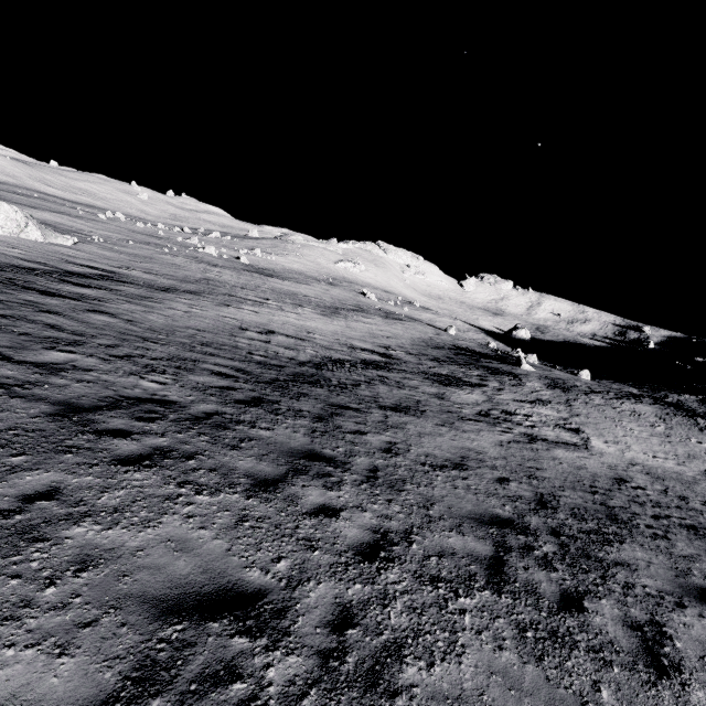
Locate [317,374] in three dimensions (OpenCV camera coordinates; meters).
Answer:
(-1.53, 0.92, 15.02)

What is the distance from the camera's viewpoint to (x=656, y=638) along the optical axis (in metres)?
5.35

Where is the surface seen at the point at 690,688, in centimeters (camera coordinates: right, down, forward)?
(437, 436, 458)

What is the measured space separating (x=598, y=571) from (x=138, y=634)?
7597mm

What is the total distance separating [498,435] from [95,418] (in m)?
13.3

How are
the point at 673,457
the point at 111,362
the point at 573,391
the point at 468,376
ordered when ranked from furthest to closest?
the point at 573,391
the point at 468,376
the point at 673,457
the point at 111,362

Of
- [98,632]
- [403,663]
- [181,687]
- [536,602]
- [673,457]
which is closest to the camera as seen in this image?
[181,687]

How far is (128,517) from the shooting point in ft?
15.2

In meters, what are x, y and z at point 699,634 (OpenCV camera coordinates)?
(5.61, 4.55, 5.70)

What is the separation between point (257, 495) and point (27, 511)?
2894 mm

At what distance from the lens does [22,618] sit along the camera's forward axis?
315 centimetres

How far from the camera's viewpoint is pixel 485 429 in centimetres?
1450

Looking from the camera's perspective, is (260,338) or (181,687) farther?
(260,338)

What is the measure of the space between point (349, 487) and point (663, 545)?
8.07 m

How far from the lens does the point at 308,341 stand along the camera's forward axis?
20.9m

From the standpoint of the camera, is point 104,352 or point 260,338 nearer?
point 104,352

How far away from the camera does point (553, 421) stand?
1877 centimetres

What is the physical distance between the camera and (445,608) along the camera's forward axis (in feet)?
15.5

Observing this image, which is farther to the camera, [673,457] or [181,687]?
[673,457]

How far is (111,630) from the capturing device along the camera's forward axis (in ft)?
10.7

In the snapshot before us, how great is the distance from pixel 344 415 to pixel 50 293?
537 inches

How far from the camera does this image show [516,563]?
20.3 feet

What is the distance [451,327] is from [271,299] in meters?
27.6
